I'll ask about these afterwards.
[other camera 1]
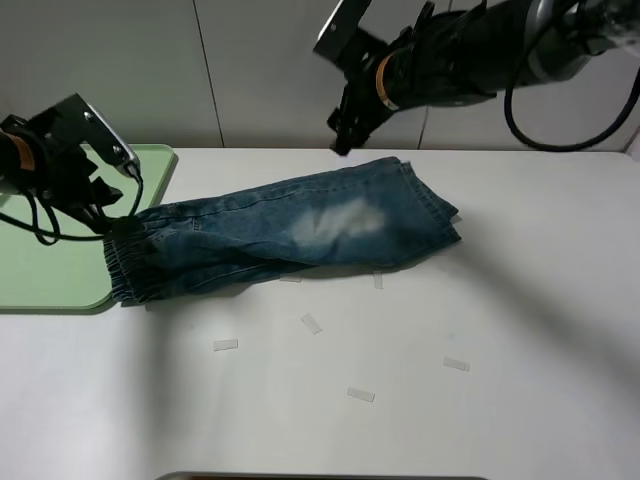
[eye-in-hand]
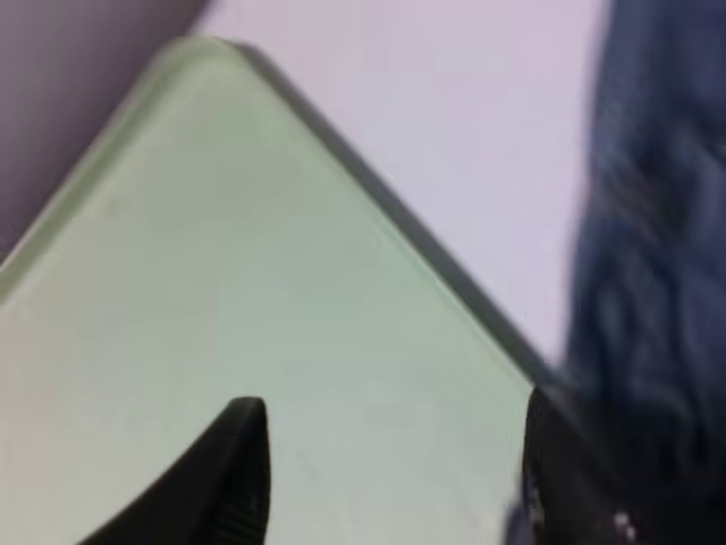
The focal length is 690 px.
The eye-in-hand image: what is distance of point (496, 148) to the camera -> 23.4 cm.
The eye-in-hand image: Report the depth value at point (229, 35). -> 30.8 cm.
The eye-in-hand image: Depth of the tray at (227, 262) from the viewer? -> 29.3 cm.
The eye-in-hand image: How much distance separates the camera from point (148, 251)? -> 32.0 cm.
